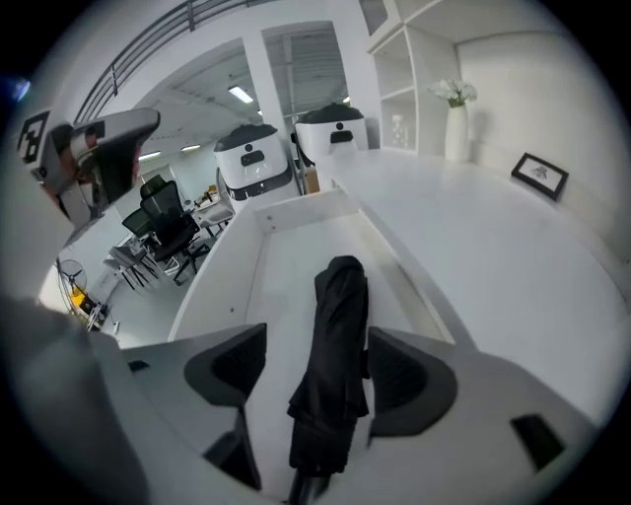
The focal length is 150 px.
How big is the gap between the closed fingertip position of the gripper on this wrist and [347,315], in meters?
0.066

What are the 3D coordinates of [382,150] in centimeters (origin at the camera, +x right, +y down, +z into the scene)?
(31.3, -50.1, 60.1)

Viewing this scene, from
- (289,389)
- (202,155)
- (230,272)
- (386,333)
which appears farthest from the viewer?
(202,155)

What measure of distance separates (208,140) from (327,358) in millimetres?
7446

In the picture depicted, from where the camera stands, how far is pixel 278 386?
15.1 cm

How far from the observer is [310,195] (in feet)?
1.221

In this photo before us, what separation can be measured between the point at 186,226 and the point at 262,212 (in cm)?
158.1

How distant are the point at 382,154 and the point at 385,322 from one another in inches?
23.77

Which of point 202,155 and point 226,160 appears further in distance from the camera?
point 202,155

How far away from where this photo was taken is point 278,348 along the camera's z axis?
0.191 metres

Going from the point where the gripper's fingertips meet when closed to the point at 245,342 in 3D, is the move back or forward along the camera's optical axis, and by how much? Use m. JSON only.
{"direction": "back", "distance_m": 0.042}

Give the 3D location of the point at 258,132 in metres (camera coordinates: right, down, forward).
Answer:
(-0.409, -0.850, 0.831)

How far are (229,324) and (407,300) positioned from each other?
0.267 metres

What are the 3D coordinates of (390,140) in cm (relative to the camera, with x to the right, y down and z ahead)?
(34.8, -53.7, 56.0)

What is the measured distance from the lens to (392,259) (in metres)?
0.262

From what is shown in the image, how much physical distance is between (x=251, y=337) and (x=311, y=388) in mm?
89

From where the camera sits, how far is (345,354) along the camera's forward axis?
0.419ft

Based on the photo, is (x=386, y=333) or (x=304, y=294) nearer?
(x=386, y=333)

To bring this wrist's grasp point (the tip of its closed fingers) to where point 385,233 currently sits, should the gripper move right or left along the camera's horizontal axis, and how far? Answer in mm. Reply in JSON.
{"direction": "right", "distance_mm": 75}

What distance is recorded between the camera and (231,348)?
55 mm

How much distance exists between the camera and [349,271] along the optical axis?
19.4 centimetres

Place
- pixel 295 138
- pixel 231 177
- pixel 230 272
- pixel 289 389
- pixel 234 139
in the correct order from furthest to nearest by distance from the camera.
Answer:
pixel 295 138
pixel 231 177
pixel 234 139
pixel 230 272
pixel 289 389

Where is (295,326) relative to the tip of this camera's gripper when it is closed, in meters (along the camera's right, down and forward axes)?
(-0.027, 0.058, 0.107)

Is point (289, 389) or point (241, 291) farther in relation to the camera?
point (241, 291)

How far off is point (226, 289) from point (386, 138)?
0.857 metres

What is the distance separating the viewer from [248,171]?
3.081ft

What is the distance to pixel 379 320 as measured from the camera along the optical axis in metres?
0.189
